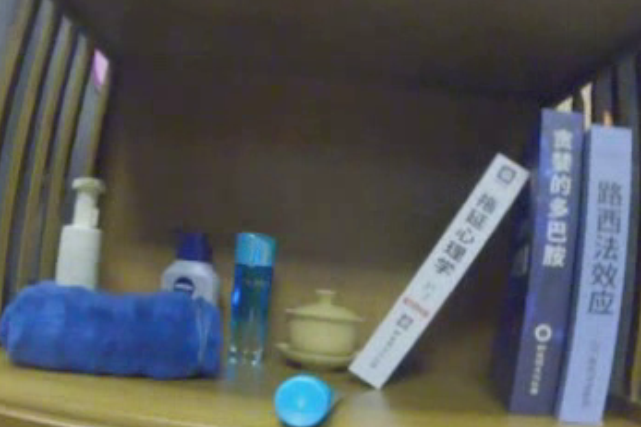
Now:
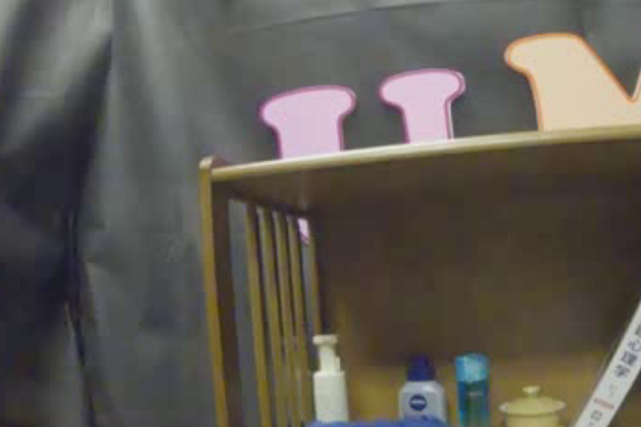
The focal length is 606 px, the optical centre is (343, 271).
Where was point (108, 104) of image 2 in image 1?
out of view
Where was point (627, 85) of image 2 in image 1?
hidden
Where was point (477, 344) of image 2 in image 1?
[269, 230]
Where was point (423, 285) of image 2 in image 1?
[217, 156]
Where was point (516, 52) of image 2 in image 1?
out of view
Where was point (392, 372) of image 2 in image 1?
[162, 251]
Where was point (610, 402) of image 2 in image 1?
[424, 306]
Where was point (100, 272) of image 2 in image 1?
out of view
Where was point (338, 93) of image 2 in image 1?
out of view
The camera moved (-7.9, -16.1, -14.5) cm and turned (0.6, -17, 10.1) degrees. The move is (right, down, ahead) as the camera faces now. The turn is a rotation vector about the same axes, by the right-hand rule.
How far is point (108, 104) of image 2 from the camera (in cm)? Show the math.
In image 1: out of view, so can't triangulate
Estimated depth ≈ 92.3 cm
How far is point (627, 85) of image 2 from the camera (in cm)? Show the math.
In image 1: hidden, so can't triangulate
Estimated depth ≈ 84.9 cm
